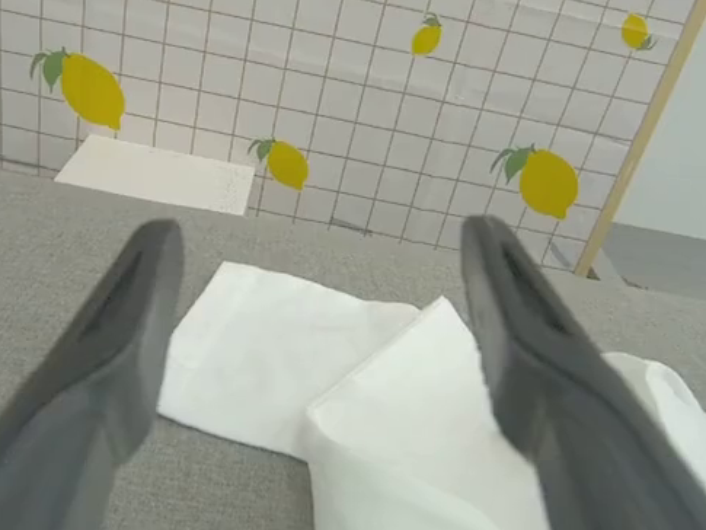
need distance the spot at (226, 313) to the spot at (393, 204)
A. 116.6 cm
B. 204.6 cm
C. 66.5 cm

C.

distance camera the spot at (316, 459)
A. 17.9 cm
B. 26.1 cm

B.

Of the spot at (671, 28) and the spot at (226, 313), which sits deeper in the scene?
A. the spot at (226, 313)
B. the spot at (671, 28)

B.

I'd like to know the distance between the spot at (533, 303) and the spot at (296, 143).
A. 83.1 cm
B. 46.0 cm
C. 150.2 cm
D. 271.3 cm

A.

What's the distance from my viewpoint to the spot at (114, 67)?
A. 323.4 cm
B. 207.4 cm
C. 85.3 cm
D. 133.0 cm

C.

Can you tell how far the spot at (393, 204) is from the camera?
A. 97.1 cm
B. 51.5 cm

A.

